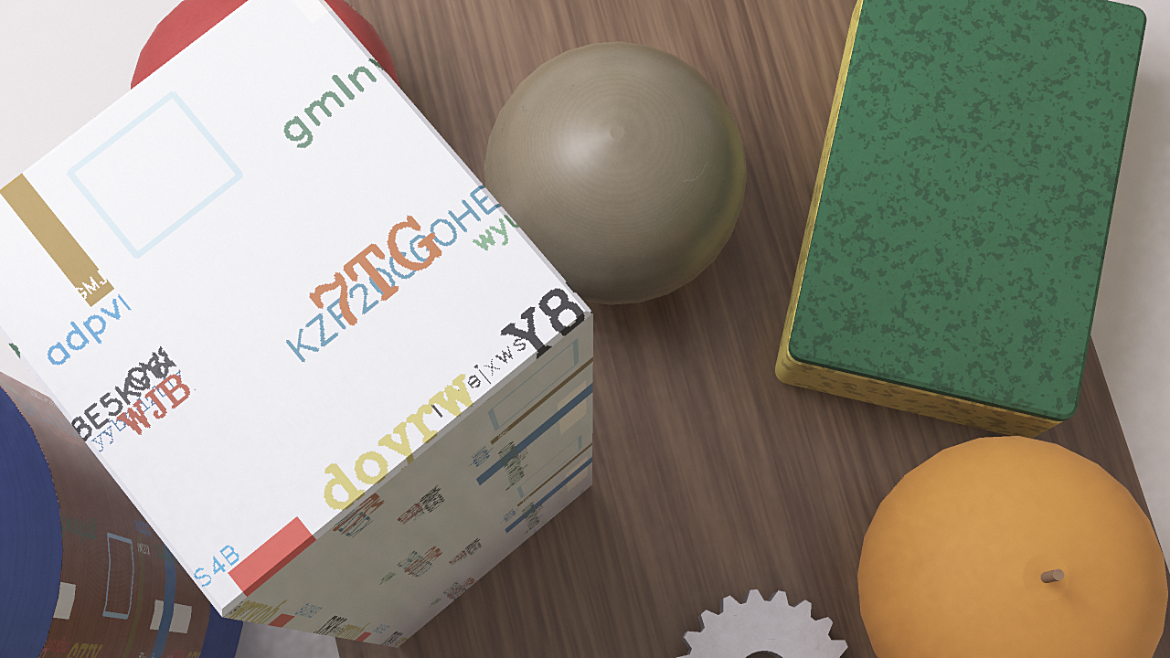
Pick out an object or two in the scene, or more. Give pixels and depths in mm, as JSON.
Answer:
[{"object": "box", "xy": [300, 331], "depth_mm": 236}]

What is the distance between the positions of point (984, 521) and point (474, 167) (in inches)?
6.75

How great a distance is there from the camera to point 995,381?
412 mm

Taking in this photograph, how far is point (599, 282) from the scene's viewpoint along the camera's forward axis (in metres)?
0.410

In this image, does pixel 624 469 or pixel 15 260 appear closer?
pixel 15 260

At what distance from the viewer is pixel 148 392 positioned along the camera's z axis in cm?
23.4

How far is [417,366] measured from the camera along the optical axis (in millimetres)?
235

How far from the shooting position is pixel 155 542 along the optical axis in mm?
352

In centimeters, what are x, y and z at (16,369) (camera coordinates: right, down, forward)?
(-15.3, 1.1, 45.2)

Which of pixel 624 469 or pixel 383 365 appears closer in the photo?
pixel 383 365

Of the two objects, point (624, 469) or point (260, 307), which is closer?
point (260, 307)

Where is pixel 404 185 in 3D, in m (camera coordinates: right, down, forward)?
(-0.026, -0.021, 0.240)

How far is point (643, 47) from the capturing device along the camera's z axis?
416 millimetres

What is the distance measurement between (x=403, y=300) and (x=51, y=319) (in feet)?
0.163

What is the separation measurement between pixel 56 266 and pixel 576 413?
0.347 ft

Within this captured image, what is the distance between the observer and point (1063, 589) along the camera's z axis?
373mm

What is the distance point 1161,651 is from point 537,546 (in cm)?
16.5

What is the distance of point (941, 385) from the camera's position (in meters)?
0.412
